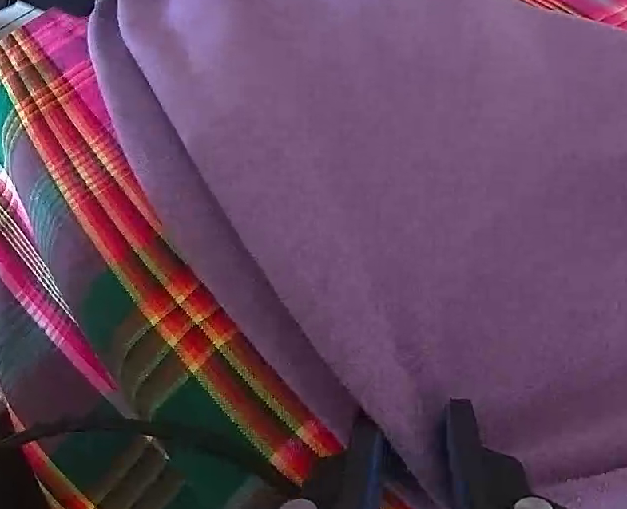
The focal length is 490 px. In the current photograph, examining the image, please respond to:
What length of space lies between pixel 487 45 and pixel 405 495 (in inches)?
6.84

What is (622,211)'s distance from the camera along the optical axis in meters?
0.135

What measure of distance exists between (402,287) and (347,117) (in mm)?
67

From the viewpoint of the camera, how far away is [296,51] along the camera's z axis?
0.607 feet

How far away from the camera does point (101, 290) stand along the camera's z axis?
154 millimetres

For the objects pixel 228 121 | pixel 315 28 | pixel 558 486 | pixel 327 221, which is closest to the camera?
pixel 558 486

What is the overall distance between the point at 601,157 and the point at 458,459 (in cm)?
12.0

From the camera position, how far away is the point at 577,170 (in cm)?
14.7

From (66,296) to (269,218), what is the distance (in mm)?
81

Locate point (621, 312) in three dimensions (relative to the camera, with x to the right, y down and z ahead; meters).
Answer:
(0.088, 0.016, 0.121)

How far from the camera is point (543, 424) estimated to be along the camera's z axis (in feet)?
0.372

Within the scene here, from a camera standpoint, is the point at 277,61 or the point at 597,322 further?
the point at 277,61

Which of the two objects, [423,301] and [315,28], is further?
[315,28]

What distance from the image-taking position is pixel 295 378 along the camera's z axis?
134 mm

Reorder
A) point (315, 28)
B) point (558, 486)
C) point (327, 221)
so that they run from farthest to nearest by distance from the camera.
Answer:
point (315, 28), point (327, 221), point (558, 486)

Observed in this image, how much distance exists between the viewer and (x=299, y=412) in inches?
5.10

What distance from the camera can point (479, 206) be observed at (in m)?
0.147

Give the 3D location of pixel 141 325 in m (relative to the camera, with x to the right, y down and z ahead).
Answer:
(-0.054, 0.021, 0.146)

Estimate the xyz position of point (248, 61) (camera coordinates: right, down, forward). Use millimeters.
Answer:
(-28, -75, 182)

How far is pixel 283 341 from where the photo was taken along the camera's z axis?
138 mm

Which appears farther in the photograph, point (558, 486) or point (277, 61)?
point (277, 61)

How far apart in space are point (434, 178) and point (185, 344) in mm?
93

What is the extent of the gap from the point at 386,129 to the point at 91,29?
0.171 meters
